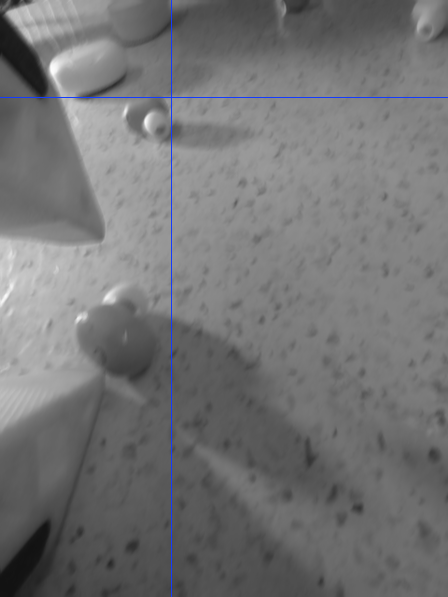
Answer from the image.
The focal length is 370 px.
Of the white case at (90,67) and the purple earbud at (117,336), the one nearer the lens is the purple earbud.
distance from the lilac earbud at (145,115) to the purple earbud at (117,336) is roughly 5 inches
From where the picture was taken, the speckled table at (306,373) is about 3 inches away.
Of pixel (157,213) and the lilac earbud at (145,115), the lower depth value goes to pixel (157,213).
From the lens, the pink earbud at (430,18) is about 7 inches away.
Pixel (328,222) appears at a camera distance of 4 inches.
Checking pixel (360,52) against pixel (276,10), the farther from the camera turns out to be pixel (276,10).
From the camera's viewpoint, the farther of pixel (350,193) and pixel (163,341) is pixel (350,193).
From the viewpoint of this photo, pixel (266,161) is 6 inches away.
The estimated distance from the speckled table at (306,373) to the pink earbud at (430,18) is 8 inches.
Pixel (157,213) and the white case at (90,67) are 6 inches apart.
